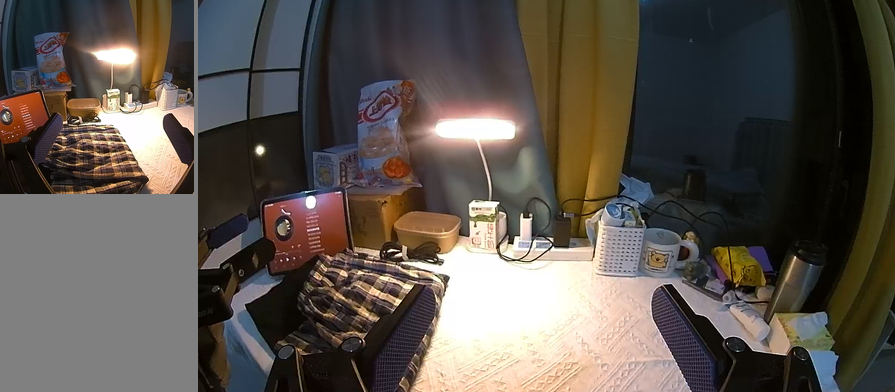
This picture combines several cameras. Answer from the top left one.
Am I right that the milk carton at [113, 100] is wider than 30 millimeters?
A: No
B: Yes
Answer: B
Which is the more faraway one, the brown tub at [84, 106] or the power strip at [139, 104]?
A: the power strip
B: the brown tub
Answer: A
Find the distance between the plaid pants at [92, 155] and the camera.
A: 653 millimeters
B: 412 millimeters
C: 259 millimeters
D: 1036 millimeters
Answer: C
